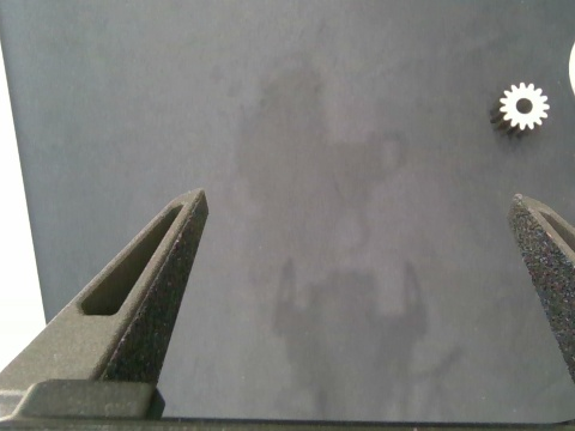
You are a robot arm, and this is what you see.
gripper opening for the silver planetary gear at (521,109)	1.6 inches
